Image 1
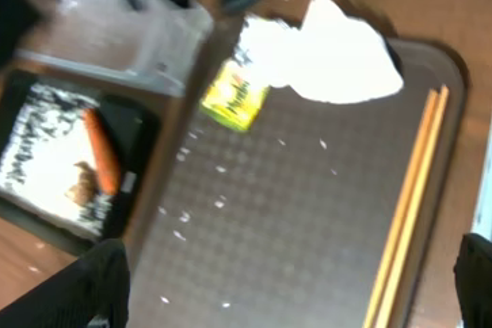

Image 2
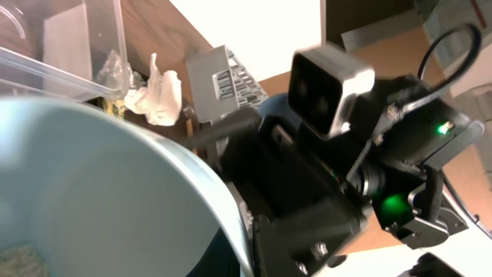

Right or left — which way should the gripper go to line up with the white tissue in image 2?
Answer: left
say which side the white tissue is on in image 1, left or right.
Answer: right
